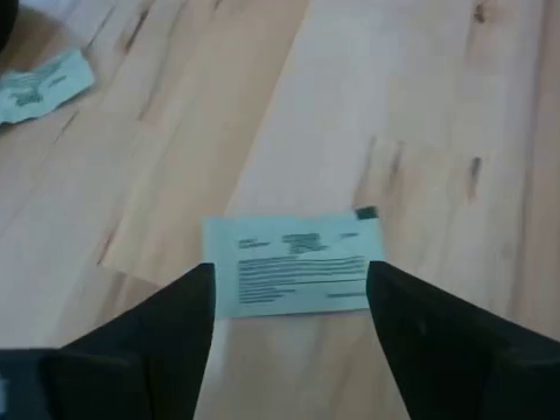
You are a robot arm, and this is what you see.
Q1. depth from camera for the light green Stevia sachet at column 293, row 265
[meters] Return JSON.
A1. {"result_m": 0.128}

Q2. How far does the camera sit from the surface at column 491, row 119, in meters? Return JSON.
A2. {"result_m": 0.143}

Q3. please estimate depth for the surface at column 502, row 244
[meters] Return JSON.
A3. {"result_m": 0.125}

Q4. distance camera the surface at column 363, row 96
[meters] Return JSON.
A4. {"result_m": 0.153}

